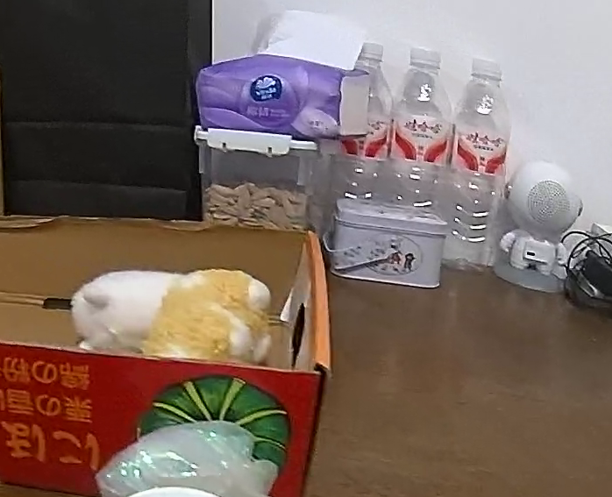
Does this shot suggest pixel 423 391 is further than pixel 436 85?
No

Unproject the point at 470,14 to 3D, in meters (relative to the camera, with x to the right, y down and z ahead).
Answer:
(0.186, -0.259, 0.669)

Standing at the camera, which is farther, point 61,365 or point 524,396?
point 524,396

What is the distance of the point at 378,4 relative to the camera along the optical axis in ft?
2.208

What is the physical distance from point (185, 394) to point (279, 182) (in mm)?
378

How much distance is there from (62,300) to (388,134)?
0.370 metres

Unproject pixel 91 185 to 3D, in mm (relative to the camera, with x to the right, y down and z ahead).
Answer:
(-208, -67, 621)

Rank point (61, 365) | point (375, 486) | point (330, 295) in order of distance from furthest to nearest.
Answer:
point (330, 295) → point (375, 486) → point (61, 365)

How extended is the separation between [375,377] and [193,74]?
346 mm

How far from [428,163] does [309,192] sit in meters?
0.142

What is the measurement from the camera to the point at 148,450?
0.633 feet

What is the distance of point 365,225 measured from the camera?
597mm

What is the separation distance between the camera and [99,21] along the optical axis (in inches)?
23.17

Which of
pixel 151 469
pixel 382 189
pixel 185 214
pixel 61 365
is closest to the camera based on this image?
pixel 151 469

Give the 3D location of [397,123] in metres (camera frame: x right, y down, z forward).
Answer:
(0.096, -0.130, 0.661)

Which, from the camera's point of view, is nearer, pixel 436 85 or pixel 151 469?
pixel 151 469

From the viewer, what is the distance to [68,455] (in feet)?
0.785

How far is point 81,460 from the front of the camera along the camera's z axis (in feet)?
0.788

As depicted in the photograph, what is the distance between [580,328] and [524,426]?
23.2 cm

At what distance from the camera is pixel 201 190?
24.59 inches

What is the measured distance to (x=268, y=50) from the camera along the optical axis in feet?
2.029

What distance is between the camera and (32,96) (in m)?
0.612

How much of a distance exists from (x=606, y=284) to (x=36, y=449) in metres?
0.599
